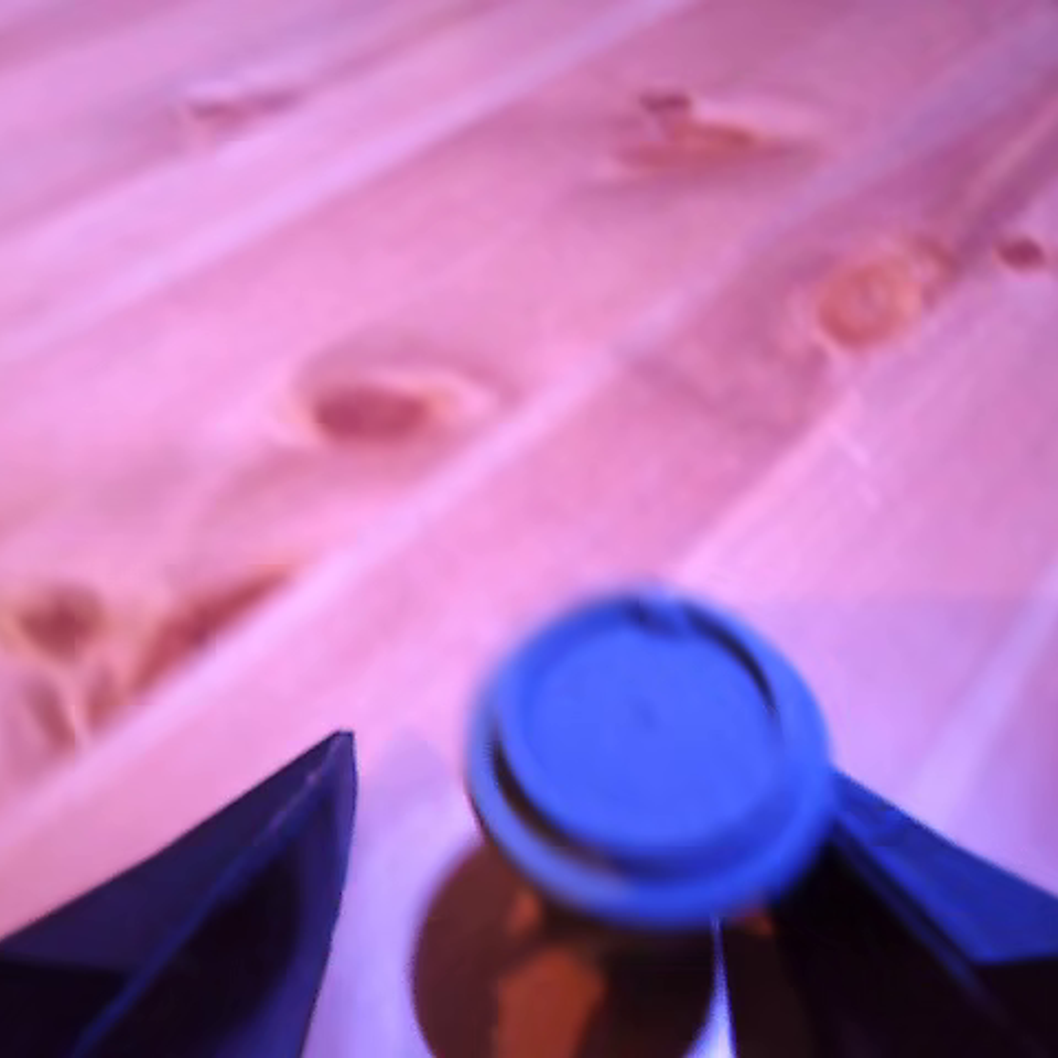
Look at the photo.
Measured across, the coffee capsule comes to 3.4cm.
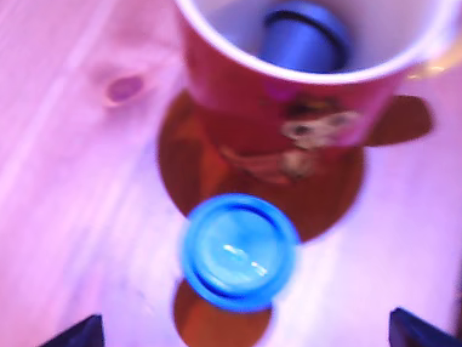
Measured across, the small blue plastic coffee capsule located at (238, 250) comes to 3.2cm.
